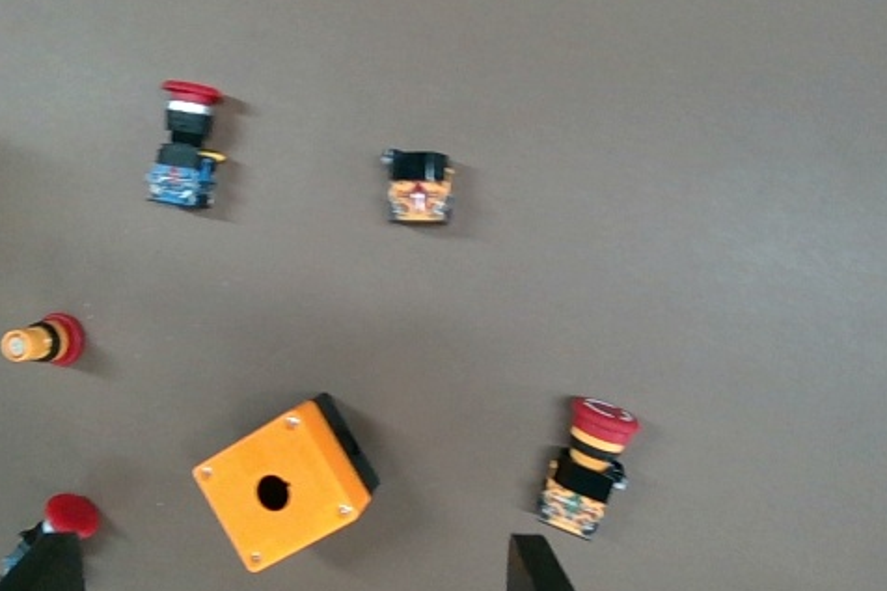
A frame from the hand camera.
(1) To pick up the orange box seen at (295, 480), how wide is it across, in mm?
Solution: The orange box seen at (295, 480): about 93 millimeters.
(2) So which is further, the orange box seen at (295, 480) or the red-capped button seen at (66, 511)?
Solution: It's the red-capped button.
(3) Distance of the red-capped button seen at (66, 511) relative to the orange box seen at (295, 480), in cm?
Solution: About 19.6 centimeters.
